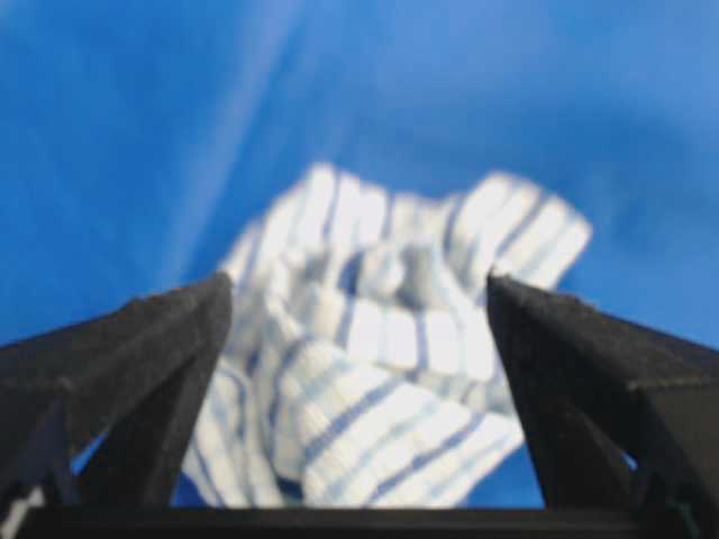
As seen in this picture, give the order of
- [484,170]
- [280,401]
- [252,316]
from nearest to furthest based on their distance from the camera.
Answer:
[280,401]
[252,316]
[484,170]

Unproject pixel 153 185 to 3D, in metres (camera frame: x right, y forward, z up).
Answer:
(-0.090, 0.333, 0.037)

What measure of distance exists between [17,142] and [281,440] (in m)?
0.223

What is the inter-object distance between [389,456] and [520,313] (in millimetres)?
82

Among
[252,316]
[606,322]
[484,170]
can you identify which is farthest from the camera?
[484,170]

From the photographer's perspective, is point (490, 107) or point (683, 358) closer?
point (683, 358)

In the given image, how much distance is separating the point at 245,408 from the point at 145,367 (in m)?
0.142

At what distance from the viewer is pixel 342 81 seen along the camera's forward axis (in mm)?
364

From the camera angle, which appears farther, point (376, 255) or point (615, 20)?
point (615, 20)

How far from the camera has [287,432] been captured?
21.4 cm

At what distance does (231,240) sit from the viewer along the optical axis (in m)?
0.318

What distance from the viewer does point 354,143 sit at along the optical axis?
0.344 metres

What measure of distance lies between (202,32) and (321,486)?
0.908ft

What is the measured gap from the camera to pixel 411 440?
0.663 ft

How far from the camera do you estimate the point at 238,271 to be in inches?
11.24

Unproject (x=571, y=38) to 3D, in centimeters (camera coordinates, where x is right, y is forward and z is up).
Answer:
(11.8, 37.6, 11.9)

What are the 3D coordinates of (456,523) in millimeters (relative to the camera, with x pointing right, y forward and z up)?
(11, 72, -26)

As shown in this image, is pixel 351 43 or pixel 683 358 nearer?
pixel 683 358

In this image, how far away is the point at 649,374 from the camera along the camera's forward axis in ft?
0.295

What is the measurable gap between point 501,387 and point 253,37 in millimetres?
240

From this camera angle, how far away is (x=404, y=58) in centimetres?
37.1

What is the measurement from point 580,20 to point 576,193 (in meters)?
0.115

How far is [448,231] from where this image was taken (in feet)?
1.016
